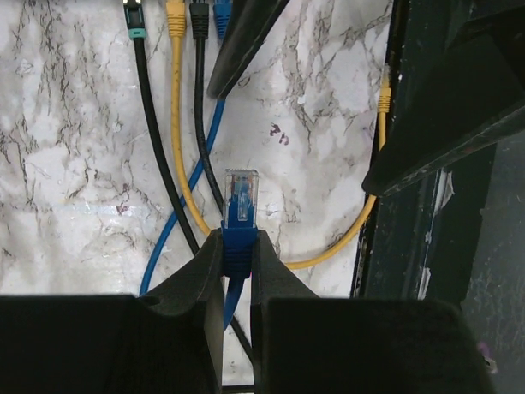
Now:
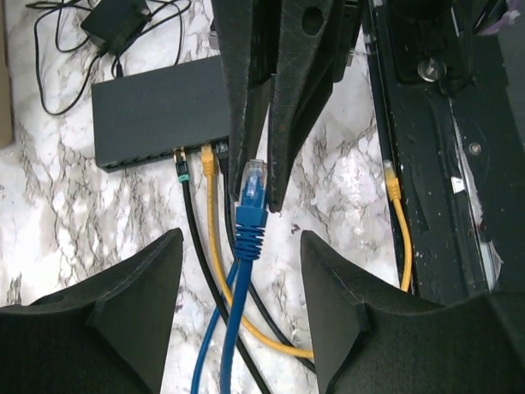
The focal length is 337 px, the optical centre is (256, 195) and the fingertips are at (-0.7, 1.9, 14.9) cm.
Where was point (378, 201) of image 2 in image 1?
[368, 113]
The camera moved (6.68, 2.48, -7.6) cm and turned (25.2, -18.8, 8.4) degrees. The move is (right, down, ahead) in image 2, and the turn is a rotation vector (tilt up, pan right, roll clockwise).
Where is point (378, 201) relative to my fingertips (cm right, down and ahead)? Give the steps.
Same point in image 1: (368, 113)
Lens distortion: small
Without the rotation = (368, 113) rotated by (-25.2, 18.8, -8.4) degrees = (503, 236)
Parallax in x = 503 - 378 = 125 px
Pixels from centre = 503 - 256 = 247 px
Depth = (focal length * move right - pixels from centre * move ahead) / parallax = (337 * 6.68 - 247 * (-7.6)) / 125 = (2251.16 - (-1877.2)) / 125 = 4128.36 / 125 = 33.0 cm
Right of the camera ≈ 12.1 cm
Down from the camera ≈ 0.6 cm
Offset = (right, down, depth) - fingertips = (12.1, 0.6, 33.0) - (-0.7, 1.9, 14.9) = (12.8, -1.3, 18.1) cm
Would closing now pinch that exact spot? no
